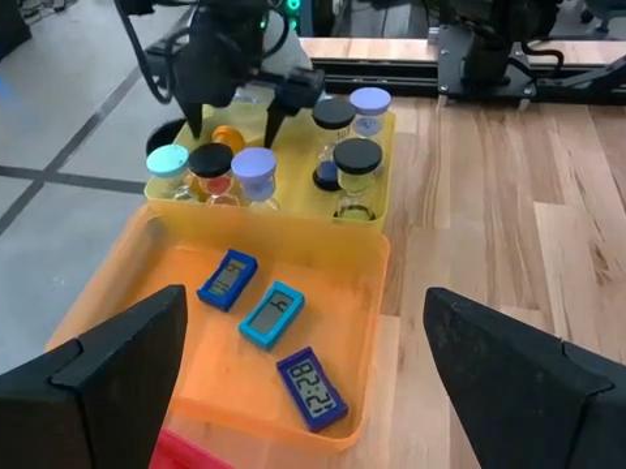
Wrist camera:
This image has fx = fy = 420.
What's the z-distance of point (102, 91) from the camera (centimetres)? Round it. Answer in JSON.
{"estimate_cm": 242}
Tell me how far it is between the orange tray at (171, 266) and point (167, 360). Use centimetres. Round it. Answer in JSON.
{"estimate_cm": 39}
At what distance from the camera does point (427, 237) appear (centimetres)? Round it. Answer in JSON.
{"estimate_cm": 47}
How far away from the viewer does the orange tray at (171, 266) sit (centimetres)? Round it. Answer in JSON.
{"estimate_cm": 45}
Not the pixel distance, the real one: how far is point (445, 435) from point (65, 146) (centimetres)? Round it. Answer in JSON.
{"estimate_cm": 230}
